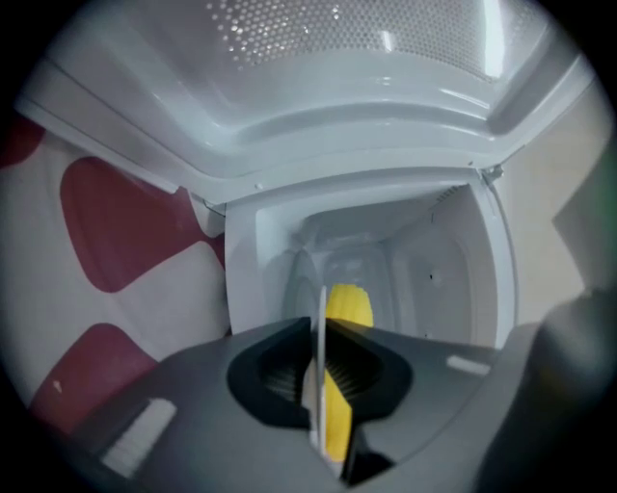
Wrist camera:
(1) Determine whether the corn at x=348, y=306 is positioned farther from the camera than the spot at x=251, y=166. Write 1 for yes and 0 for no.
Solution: 1
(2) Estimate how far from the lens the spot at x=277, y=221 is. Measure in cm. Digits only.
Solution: 11.2
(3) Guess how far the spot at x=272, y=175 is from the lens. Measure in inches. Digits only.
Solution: 3.0
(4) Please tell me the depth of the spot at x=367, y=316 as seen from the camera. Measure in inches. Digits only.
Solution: 4.9
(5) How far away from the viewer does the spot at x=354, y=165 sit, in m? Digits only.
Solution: 0.075
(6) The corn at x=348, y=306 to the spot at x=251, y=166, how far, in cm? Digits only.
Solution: 13.1
